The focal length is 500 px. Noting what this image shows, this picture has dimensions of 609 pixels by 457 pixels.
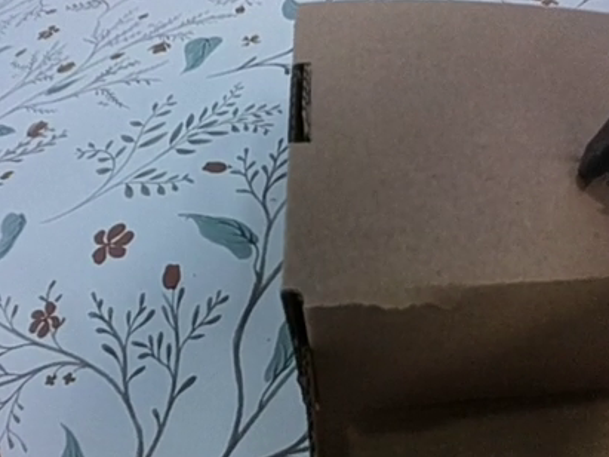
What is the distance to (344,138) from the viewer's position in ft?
0.337

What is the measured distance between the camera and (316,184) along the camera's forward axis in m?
0.096

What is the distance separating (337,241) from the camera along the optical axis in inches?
3.46

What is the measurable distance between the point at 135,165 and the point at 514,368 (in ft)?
0.513

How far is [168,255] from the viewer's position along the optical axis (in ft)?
0.540

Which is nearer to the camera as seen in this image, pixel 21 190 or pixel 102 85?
pixel 21 190

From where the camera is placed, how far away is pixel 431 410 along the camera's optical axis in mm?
120

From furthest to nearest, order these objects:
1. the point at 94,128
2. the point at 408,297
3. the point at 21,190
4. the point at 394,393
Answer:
the point at 94,128 → the point at 21,190 → the point at 394,393 → the point at 408,297

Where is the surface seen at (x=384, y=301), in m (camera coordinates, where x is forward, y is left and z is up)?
(0.082, -0.013, -0.012)

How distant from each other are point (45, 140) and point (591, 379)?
9.18 inches

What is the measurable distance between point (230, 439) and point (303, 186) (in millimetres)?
73

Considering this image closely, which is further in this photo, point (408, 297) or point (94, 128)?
point (94, 128)

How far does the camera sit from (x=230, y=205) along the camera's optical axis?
17.6 centimetres

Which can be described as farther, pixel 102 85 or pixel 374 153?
pixel 102 85

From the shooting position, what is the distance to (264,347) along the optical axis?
0.141m

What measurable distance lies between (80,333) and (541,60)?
157 millimetres

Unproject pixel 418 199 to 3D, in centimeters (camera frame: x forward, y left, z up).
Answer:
(9.2, -2.1, 0.5)

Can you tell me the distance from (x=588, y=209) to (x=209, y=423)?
107 millimetres

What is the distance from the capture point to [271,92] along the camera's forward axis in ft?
0.708

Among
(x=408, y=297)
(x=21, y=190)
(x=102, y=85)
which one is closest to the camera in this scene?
(x=408, y=297)

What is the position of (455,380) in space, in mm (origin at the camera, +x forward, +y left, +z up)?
(108, -35, -35)

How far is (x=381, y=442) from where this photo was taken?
0.117 m

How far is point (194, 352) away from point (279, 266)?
0.038 meters
